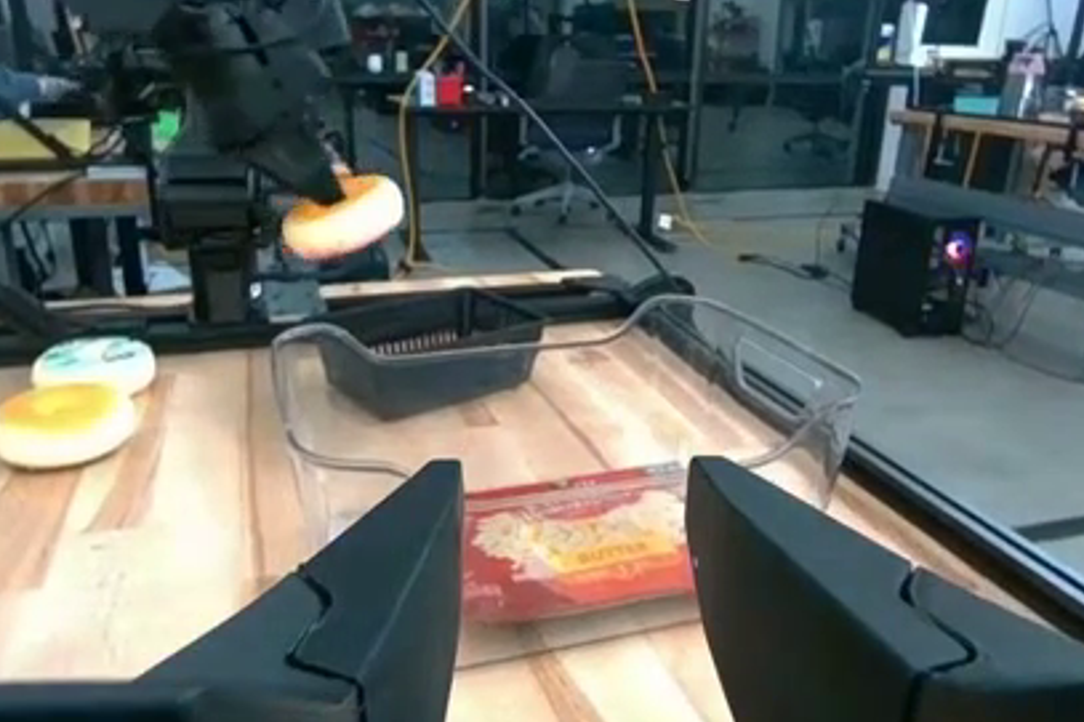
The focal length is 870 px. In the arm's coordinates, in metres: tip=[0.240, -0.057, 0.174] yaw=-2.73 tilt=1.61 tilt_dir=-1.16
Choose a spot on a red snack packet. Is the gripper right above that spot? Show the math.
Red snack packet: pixel (573, 542)
Spot straight below the gripper: below the image
Offset right in the image ≈ 0.014 m
Offset up in the image ≈ 0.265 m
Image right, in the arm's axes = (cos(yaw), sin(yaw)) = (cos(-2.73), sin(-2.73)) = (-0.916, -0.400)
Image up, in the arm's axes = (-sin(yaw), cos(yaw)) = (0.400, -0.916)
Move = offset right × image right + offset up × image up = 0.014 × (-0.916, -0.400) + 0.265 × (0.400, -0.916) = (0.093, -0.248) m
New position = tip + move = (0.240, -0.057) + (0.093, -0.248) = (0.333, -0.305) m
Length of the move = √(0.093² + (-0.248)²) = 0.265 m
Lined up (within 0.02 m)? 0.265 ≥ 0.02, so no
